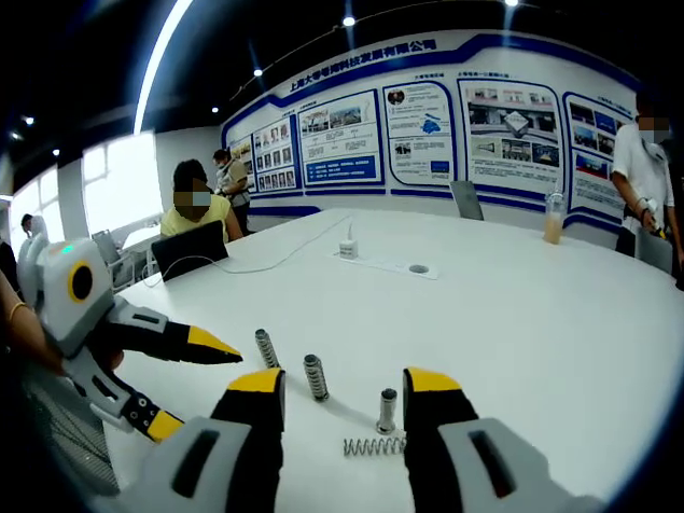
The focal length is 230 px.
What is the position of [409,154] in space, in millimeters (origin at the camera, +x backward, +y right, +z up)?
(-1985, 656, 998)

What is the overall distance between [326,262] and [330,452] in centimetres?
42.0

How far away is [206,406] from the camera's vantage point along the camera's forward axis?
0.563 ft

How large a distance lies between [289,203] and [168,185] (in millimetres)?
2757

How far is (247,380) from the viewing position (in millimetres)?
83

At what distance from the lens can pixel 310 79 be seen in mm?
2253

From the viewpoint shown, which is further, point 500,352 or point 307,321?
point 307,321

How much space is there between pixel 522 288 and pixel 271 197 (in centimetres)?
368.4

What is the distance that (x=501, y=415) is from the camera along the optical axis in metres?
0.133

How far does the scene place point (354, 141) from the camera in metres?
2.284

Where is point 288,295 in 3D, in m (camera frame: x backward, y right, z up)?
(-0.397, -0.097, -0.071)

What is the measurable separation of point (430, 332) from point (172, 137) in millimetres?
5271

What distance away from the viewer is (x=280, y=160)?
10.128ft

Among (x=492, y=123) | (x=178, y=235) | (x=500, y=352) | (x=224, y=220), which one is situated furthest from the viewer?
(x=492, y=123)

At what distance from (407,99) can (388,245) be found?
1941mm

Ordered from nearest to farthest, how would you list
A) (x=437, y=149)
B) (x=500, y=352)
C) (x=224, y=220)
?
(x=500, y=352) < (x=224, y=220) < (x=437, y=149)

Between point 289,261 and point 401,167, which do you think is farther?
point 401,167

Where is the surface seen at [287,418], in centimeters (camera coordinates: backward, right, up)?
(-17.0, -5.3, -15.3)

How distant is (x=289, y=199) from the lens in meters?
3.277

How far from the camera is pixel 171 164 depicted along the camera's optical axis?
3.343 metres

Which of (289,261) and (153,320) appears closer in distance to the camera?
(153,320)

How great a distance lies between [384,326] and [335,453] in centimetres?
18.6

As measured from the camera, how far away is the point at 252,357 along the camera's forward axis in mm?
252
